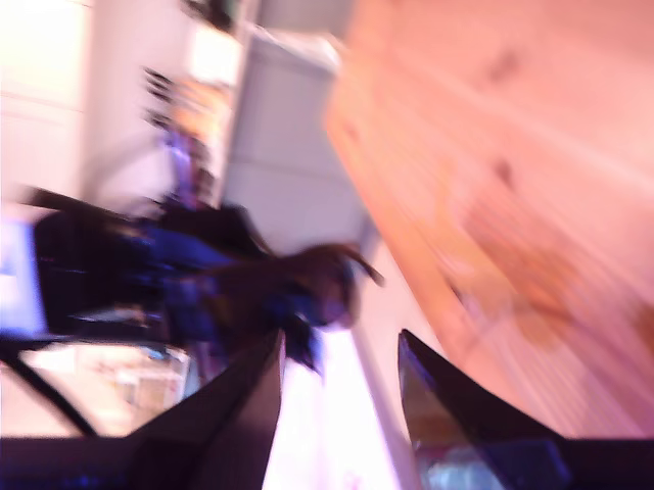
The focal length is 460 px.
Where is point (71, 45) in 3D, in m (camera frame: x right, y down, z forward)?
(-1.127, -0.868, 1.988)

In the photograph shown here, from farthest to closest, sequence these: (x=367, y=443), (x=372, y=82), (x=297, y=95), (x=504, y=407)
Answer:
(x=297, y=95), (x=372, y=82), (x=367, y=443), (x=504, y=407)

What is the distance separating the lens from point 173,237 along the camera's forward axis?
0.249 m

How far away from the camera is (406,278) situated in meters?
0.435

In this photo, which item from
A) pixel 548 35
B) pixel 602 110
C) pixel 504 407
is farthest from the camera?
pixel 548 35

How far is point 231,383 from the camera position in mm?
98

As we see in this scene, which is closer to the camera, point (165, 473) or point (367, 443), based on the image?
point (165, 473)

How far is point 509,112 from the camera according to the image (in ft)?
1.071

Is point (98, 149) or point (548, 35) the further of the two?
point (98, 149)

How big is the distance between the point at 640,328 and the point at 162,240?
0.237 m

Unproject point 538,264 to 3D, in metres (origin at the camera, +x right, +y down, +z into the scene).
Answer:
(0.120, 0.010, 0.274)

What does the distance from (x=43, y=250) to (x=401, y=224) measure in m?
0.308

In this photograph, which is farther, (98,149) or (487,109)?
(98,149)

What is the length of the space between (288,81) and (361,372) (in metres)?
1.147

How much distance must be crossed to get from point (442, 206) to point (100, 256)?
263mm

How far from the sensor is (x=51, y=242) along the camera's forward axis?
0.275 m

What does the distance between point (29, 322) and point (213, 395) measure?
0.219 m

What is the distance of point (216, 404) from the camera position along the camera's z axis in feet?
0.291

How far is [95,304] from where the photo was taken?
11.41 inches

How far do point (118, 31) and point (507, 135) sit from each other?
2070mm

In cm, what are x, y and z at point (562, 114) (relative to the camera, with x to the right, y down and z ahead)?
(13.6, -7.9, 27.7)

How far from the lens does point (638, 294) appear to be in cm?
21.0

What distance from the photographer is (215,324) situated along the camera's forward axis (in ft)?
0.842
